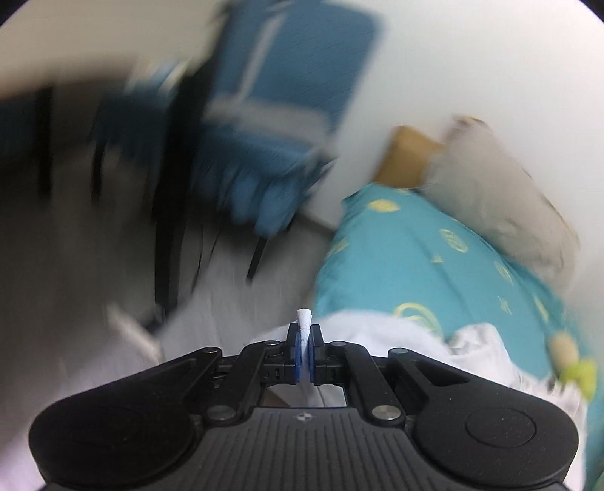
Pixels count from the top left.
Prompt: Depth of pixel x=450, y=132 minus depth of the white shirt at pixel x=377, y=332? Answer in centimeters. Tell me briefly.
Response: That's about 53.1 cm.

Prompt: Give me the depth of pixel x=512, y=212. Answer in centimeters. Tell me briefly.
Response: It's about 64.9 cm away.

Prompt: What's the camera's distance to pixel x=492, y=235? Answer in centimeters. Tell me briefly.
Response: That's 68.9 cm.

